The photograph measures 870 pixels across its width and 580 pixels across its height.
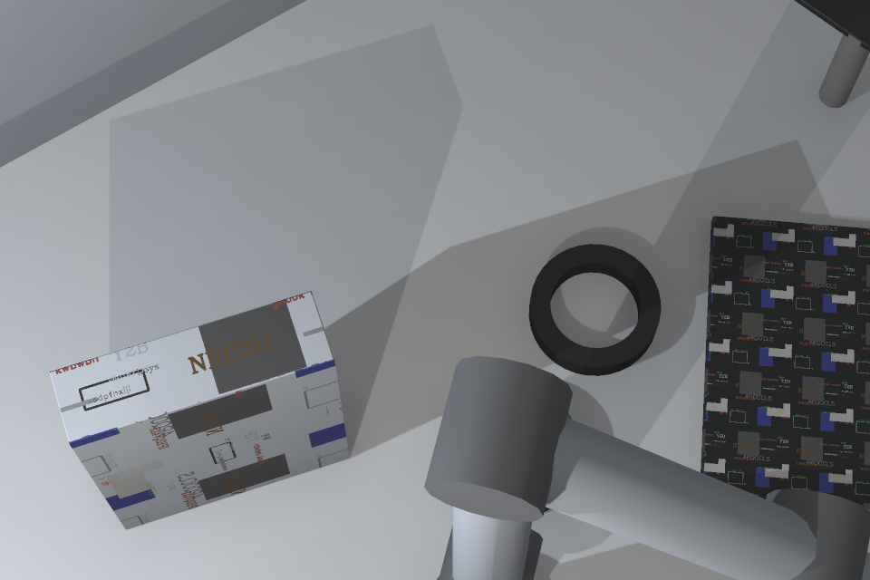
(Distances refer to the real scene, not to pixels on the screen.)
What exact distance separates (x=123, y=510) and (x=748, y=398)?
51.9 cm

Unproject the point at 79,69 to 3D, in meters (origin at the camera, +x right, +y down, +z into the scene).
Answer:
(-0.326, -0.202, 1.781)

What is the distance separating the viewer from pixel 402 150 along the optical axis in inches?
67.14

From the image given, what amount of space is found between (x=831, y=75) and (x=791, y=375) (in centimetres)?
26.6

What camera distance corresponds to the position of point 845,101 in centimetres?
171.2

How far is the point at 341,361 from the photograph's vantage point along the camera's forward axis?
5.379 feet

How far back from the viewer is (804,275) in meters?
1.652

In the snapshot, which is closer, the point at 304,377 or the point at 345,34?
the point at 304,377

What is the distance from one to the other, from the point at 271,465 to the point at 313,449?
0.036 metres

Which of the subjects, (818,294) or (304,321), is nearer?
(304,321)

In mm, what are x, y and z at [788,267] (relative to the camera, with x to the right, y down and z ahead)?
(301, -19, 1654)

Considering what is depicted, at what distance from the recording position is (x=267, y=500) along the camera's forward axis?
1.598 meters

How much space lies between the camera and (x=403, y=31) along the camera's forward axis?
68.70 inches

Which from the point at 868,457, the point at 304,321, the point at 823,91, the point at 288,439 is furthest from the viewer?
the point at 823,91

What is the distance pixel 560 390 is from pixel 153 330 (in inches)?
26.20

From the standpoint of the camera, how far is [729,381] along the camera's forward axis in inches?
63.75

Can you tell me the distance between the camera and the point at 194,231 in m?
1.679
